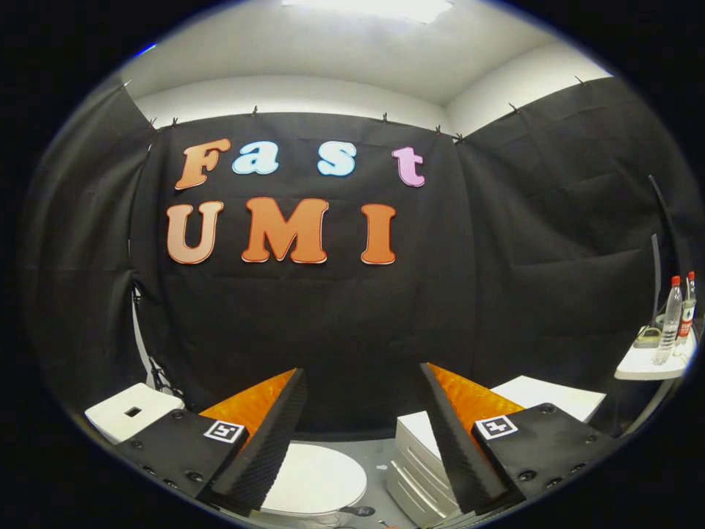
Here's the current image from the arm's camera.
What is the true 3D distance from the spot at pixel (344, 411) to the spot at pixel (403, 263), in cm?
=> 100.9 cm
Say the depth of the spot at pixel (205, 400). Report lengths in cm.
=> 103.4 cm
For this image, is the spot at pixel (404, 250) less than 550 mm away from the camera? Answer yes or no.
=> no
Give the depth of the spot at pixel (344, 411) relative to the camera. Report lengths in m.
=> 1.110 m
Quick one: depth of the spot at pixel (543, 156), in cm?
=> 84.3 cm
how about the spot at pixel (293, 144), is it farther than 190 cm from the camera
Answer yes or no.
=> no
